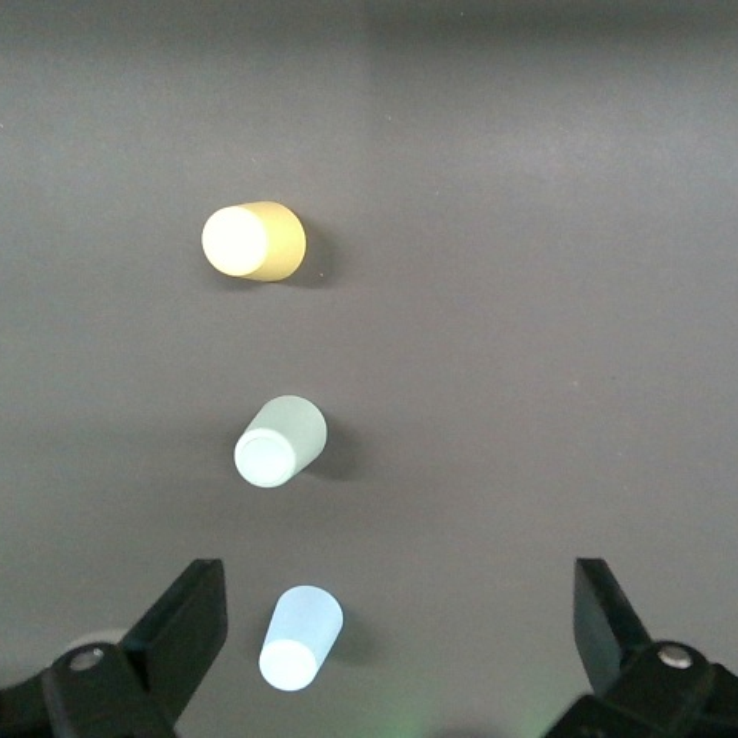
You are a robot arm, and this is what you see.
The span of the blue cup at (303,638) along its longest direction is 0.108 m.
The true width of the blue cup at (303,638) is 0.067 m.
Looking through the camera, the blue cup at (303,638) is about 0.580 m away.
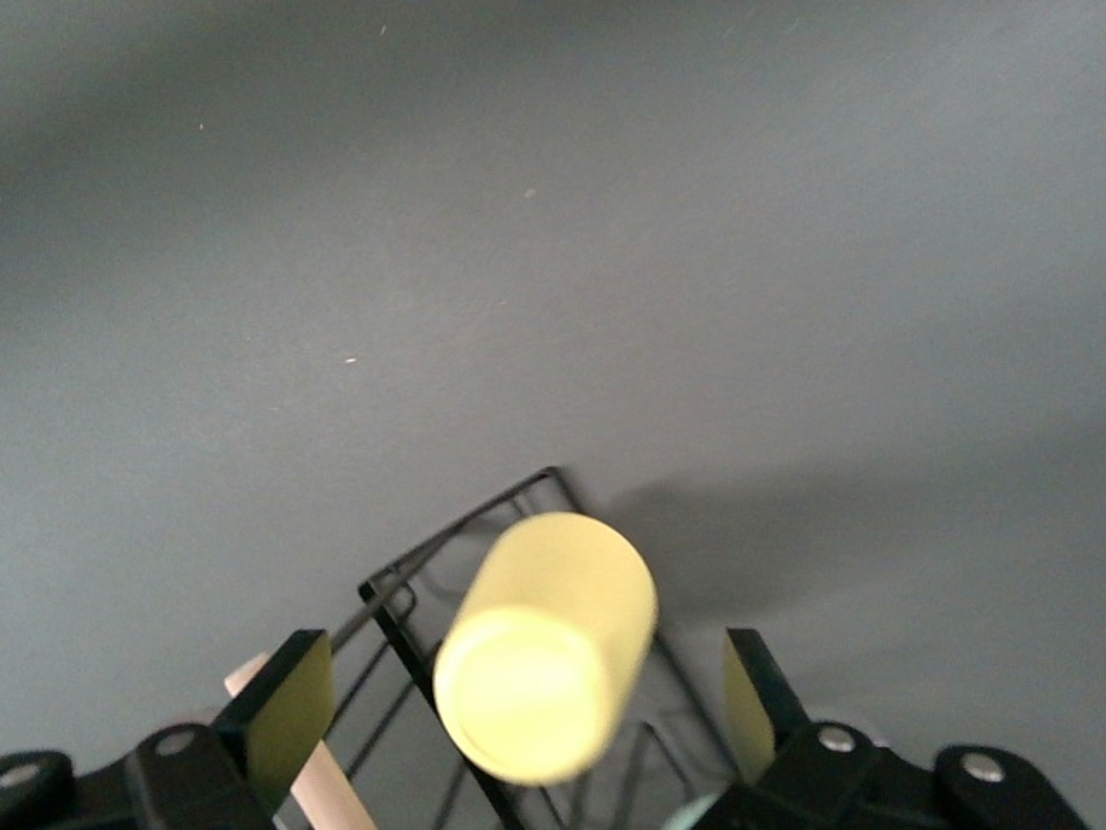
The true width of the yellow cup at (545,644) is 0.062 m.
Looking through the camera, the yellow cup at (545,644) is about 0.201 m away.
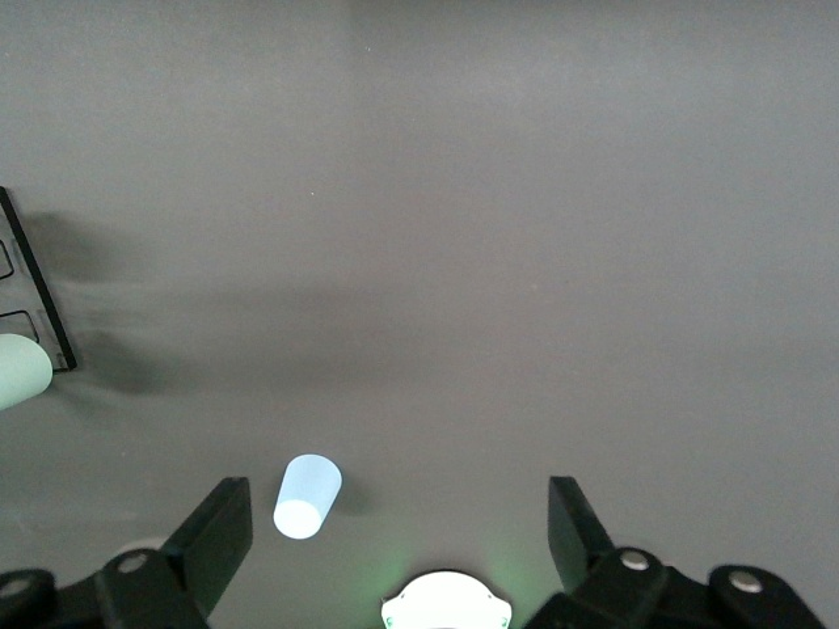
Looking through the camera, the mint cup at (20,372) is about 0.518 m away.
